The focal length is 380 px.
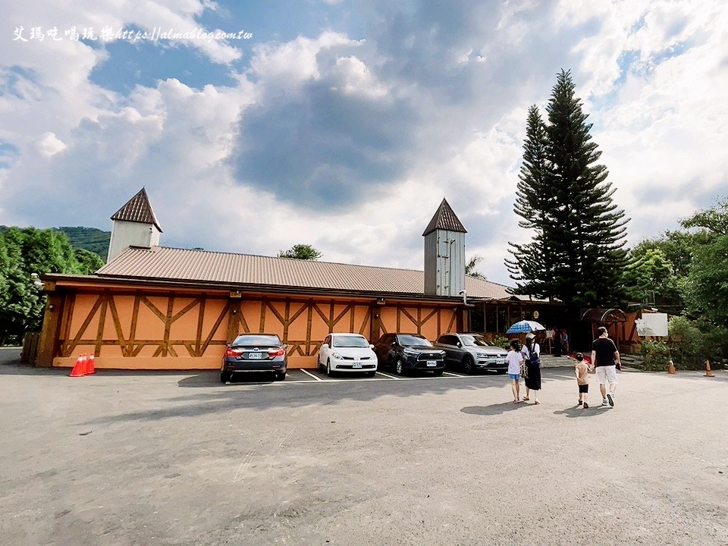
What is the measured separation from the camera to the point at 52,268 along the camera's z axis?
33993 millimetres

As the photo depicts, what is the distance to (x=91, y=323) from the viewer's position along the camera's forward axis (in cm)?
1449

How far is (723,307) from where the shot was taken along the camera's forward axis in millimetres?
19510

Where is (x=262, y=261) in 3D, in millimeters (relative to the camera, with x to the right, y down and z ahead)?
(-6420, -735, 24402)

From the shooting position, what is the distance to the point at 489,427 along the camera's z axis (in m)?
6.05

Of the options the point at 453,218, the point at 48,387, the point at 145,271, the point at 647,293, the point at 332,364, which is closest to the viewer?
the point at 48,387

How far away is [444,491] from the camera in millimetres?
3581

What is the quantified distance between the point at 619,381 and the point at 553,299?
12.6m

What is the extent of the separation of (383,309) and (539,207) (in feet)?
48.7

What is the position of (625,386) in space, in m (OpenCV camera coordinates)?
(7.93, 3.44, 11.17)

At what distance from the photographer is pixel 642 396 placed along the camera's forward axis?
9329 millimetres

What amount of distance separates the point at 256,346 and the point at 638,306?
23.6 m

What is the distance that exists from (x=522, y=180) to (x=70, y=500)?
28.4m

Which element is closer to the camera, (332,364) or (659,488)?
(659,488)

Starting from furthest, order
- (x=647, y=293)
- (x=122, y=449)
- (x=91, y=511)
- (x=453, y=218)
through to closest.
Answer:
(x=647, y=293), (x=453, y=218), (x=122, y=449), (x=91, y=511)

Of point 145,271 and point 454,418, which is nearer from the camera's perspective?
point 454,418

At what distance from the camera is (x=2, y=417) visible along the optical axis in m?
6.69

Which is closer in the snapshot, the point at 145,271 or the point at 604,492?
the point at 604,492

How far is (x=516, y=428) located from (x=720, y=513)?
2.91 meters

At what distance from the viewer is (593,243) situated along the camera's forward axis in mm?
23891

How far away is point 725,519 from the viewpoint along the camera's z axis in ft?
9.95

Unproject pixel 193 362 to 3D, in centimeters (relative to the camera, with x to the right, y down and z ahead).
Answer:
(-667, 354, 1512)

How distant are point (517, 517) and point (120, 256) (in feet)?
74.5
